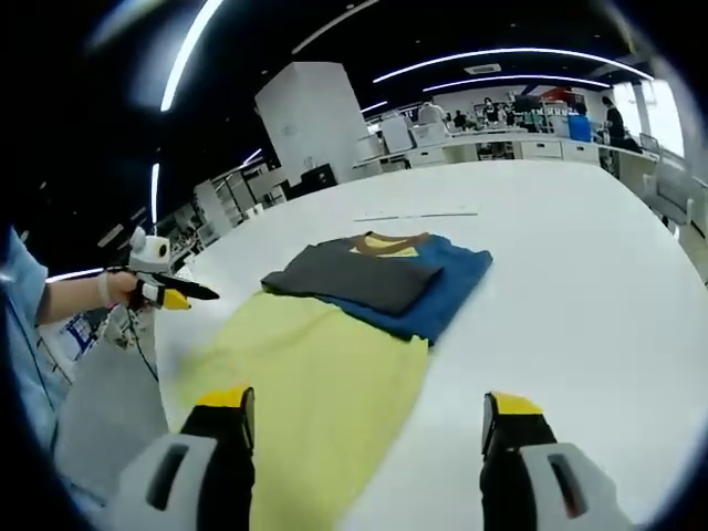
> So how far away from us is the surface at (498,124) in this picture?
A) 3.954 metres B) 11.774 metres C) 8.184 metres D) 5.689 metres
A)
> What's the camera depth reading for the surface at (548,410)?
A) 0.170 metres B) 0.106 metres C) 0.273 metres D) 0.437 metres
B)
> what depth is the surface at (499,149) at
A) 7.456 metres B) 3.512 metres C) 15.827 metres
B)
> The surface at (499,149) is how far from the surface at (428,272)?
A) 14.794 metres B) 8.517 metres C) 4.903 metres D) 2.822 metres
C)
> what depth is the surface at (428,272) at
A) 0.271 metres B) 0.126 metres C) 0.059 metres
A)
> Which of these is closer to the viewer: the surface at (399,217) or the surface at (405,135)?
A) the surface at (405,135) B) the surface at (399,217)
B)
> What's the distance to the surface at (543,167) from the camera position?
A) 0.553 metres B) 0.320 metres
A)
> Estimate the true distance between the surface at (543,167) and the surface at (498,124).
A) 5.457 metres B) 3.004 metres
A)
